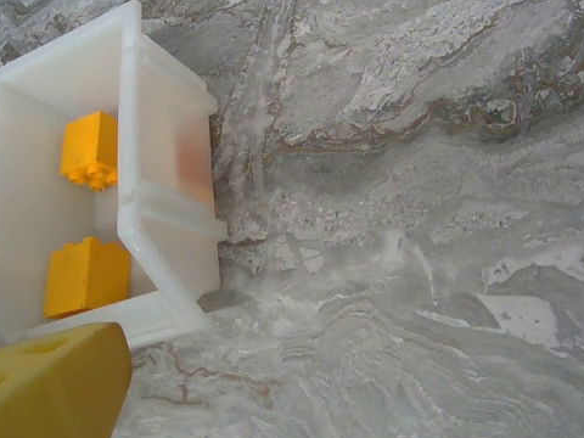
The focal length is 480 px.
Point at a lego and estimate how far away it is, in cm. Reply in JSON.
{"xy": [89, 153], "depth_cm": 30.4}
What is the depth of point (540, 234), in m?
0.22
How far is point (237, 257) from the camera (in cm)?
27.6
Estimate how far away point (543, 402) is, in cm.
19.6
